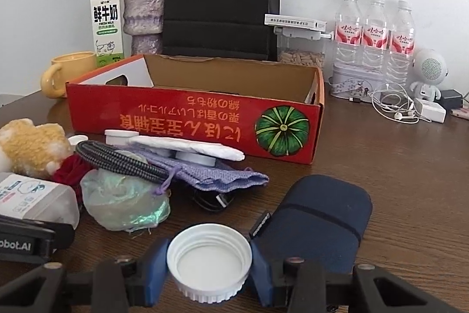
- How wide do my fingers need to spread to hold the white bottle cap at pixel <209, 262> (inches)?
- The real-world width of the white bottle cap at pixel <209, 262> is close to 1.2 inches.
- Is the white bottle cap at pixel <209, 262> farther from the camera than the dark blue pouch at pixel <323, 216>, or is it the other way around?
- Of the pair the white bottle cap at pixel <209, 262> and the dark blue pouch at pixel <323, 216>, the one farther out is the dark blue pouch.
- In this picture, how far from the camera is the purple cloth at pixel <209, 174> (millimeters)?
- The purple cloth at pixel <209, 174> has a depth from the camera of 256 millimeters.
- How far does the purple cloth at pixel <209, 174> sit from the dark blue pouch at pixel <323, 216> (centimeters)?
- As the crow flies, the dark blue pouch at pixel <323, 216> to the purple cloth at pixel <209, 174> is 9.3 centimeters.
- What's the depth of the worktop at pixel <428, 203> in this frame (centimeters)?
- Along the camera's viewing axis, the worktop at pixel <428, 203> is 28.7 centimeters out.
